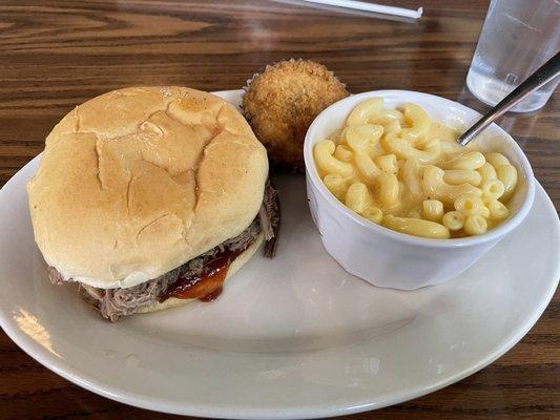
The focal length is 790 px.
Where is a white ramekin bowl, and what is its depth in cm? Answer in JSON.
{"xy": [394, 246], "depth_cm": 32.9}
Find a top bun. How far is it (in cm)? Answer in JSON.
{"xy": [143, 184], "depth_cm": 32.9}
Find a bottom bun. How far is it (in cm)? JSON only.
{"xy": [229, 274], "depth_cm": 35.9}
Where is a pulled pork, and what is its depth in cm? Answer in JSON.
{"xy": [190, 269], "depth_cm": 34.6}
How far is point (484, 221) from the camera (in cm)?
33.3
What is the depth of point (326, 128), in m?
0.375
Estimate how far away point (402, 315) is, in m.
0.351
